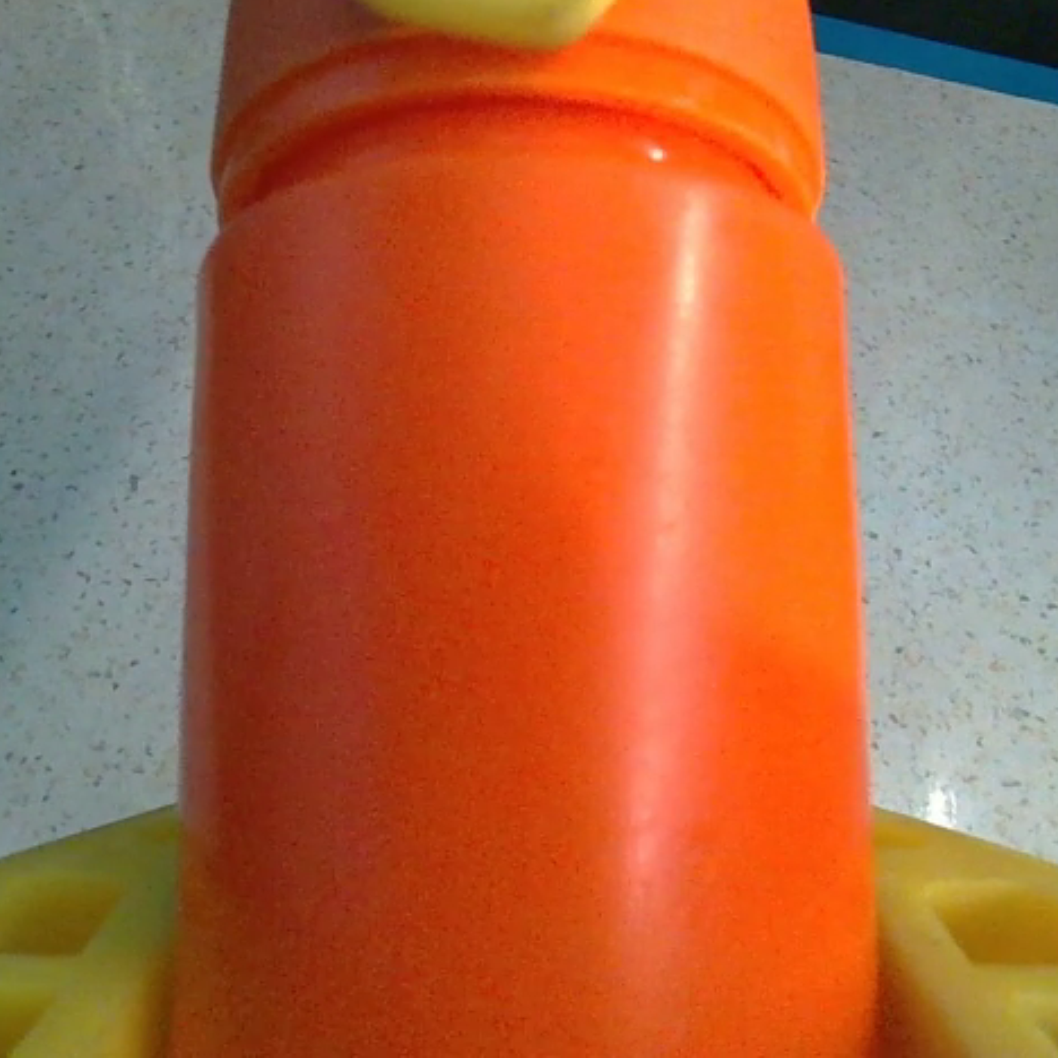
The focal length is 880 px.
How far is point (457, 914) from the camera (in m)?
0.047
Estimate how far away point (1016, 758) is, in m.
0.283
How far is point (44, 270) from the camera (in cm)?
36.0
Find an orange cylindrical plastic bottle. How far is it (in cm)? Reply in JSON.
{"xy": [525, 735], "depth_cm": 4.8}
